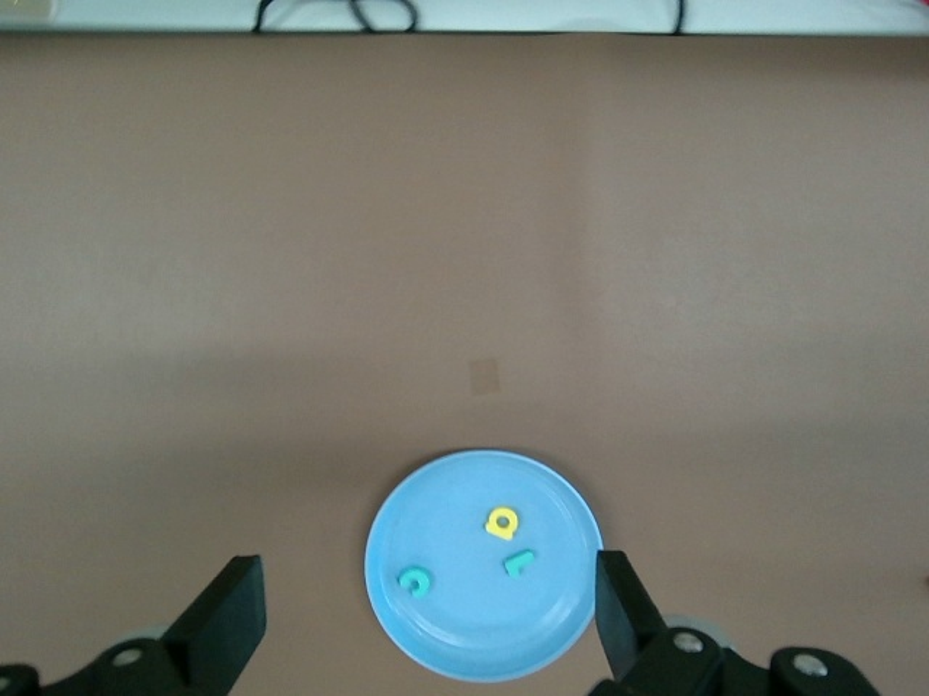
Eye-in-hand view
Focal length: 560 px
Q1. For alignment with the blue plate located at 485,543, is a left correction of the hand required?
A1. nope

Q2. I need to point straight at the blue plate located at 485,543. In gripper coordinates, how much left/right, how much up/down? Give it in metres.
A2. 0.024 m to the right, then 0.127 m down

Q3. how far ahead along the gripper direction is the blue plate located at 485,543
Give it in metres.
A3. 0.307 m

